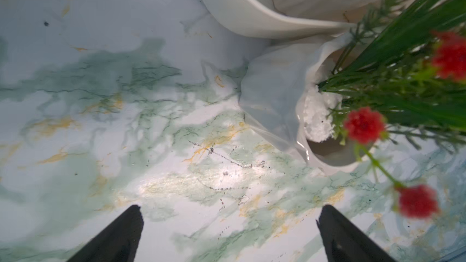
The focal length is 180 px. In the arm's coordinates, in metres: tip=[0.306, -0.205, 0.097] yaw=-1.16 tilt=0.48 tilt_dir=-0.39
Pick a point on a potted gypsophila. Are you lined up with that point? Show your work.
Potted gypsophila: pixel (407, 89)
Spot straight below the gripper: (195, 156)
Gap right in the image: about 0.069 m
Gap up in the image: about 0.061 m
Image right, in the arm's axes = (cos(yaw), sin(yaw)) = (cos(-1.16), sin(-1.16)) = (0.399, -0.917)
Image up, in the arm's axes = (-sin(yaw), cos(yaw)) = (0.917, 0.399)
Move = gap right * image right + gap up * image up = 0.069 * (0.399, -0.917) + 0.061 * (0.917, 0.399) = (0.083, -0.039) m
Target = tip + move = (0.306, -0.205) + (0.083, -0.039) = (0.389, -0.244) m
Distance to move = sqrt(0.083^2 + (-0.039)^2) = 0.092 m
Lined up (within 0.02 m)? 0.092 >= 0.02, so no
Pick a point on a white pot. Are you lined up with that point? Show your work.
White pot: pixel (239, 3)
Spot straight below the gripper: (195, 156)
Gap right in the image: about 0.012 m
Gap up in the image: about 0.104 m
Image right, in the arm's axes = (cos(yaw), sin(yaw)) = (cos(-1.16), sin(-1.16)) = (0.399, -0.917)
Image up, in the arm's axes = (-sin(yaw), cos(yaw)) = (0.917, 0.399)
Move = gap right * image right + gap up * image up = 0.012 * (0.399, -0.917) + 0.104 * (0.917, 0.399) = (0.100, 0.030) m
Target = tip + move = (0.306, -0.205) + (0.100, 0.030) = (0.406, -0.175) m
Distance to move = sqrt(0.100^2 + 0.030^2) = 0.104 m
Lined up (within 0.02 m)? 0.104 >= 0.02, so no
